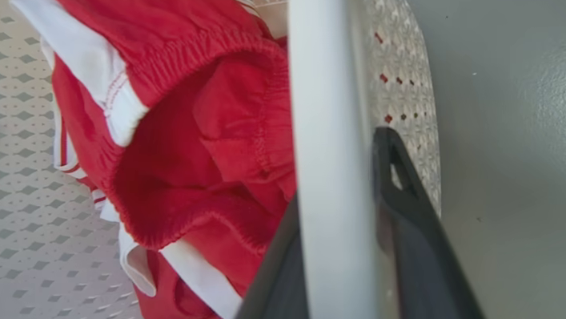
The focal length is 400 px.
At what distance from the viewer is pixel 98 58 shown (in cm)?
14.0

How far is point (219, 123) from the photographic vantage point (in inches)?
6.19

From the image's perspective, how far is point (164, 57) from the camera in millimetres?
140

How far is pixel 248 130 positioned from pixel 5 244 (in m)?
0.200

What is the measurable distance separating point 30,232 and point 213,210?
173mm

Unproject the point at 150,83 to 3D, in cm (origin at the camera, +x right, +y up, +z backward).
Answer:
(-4.4, 2.6, -13.7)

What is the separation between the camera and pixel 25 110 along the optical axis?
0.894ft

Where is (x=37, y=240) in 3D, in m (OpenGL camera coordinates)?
(-0.155, -0.051, -0.280)

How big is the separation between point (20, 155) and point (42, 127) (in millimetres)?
22

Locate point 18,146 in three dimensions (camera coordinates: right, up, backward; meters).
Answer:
(-0.169, 0.010, -0.275)

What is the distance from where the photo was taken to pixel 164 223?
0.583ft

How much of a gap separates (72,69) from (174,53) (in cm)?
3.5

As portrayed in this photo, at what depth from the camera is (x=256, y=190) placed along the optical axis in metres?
0.166

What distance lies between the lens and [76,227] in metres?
0.288

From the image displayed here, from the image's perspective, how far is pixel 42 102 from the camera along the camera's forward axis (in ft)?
0.900

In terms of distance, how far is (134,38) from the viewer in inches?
5.54
